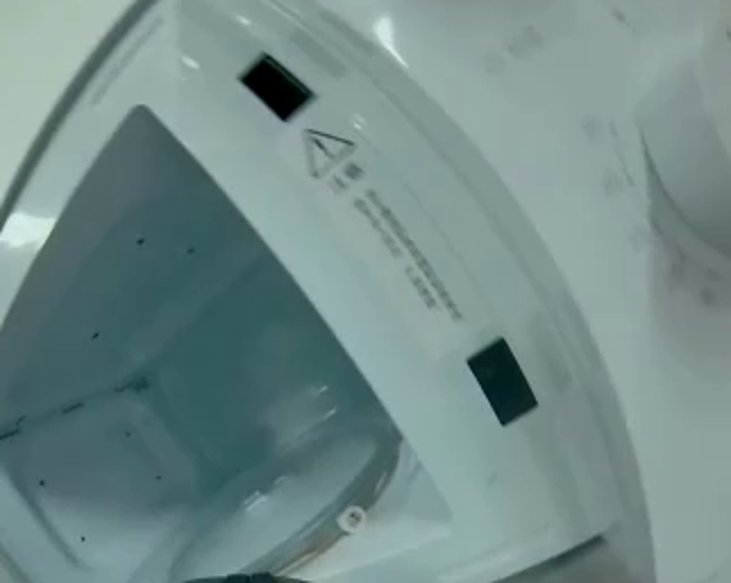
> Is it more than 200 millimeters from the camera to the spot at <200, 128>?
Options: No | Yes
No
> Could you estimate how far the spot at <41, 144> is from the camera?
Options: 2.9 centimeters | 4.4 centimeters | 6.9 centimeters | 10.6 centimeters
10.6 centimeters
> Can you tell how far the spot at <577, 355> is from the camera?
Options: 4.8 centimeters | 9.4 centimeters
9.4 centimeters
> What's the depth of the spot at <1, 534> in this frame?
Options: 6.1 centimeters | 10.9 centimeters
10.9 centimeters
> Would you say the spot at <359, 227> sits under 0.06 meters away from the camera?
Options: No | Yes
No
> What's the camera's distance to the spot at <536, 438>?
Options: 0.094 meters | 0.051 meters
0.094 meters
